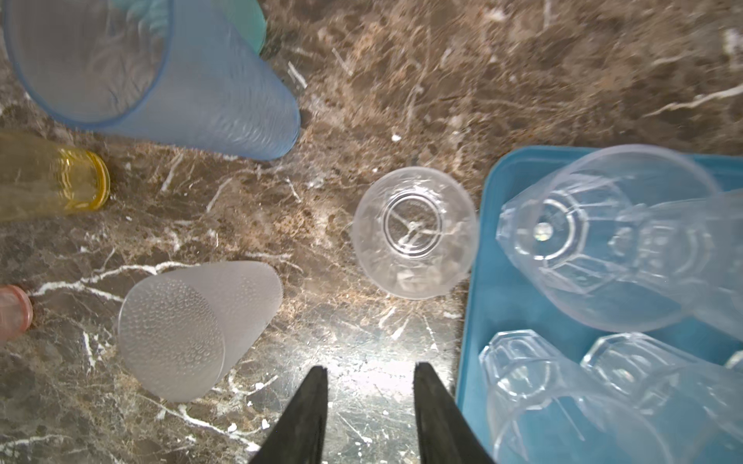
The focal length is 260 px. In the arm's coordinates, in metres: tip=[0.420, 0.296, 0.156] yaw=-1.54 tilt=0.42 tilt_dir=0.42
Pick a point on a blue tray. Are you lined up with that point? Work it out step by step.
Blue tray: at (507, 305)
Going straight down, the gripper lands at: (398, 278)
Error right in the image ≈ 0.092 m
Error up in the image ≈ -0.017 m
Image right, in the arm's axes = (cos(yaw), sin(yaw)) = (cos(-1.54), sin(-1.54)) = (0.031, -1.000)
Image up, in the arm's axes = (-sin(yaw), cos(yaw)) = (1.000, 0.031)
Move = error right × image right + error up × image up = 0.092 × (0.031, -1.000) + (-0.017) × (1.000, 0.031) = (-0.014, -0.093) m
New position = tip + move = (0.420, 0.296) + (-0.014, -0.093) = (0.406, 0.203) m
Distance to move = √((-0.014)² + (-0.093)²) = 0.094 m
Lined up (within 0.02 m)? 0.094 ≥ 0.02, so no
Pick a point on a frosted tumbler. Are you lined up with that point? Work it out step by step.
Frosted tumbler: at (194, 314)
Going straight down, the gripper lands at: (398, 278)
Error right in the image ≈ -0.116 m
Error up in the image ≈ -0.001 m
Image right, in the arm's axes = (cos(yaw), sin(yaw)) = (cos(-1.54), sin(-1.54)) = (0.031, -1.000)
Image up, in the arm's axes = (-sin(yaw), cos(yaw)) = (1.000, 0.031)
Move = error right × image right + error up × image up = -0.116 × (0.031, -1.000) + (-0.001) × (1.000, 0.031) = (-0.005, 0.116) m
New position = tip + move = (0.420, 0.296) + (-0.005, 0.116) = (0.415, 0.412) m
Distance to move = √((-0.005)² + 0.116²) = 0.116 m
Lined up (within 0.02 m)? 0.116 ≥ 0.02, so no
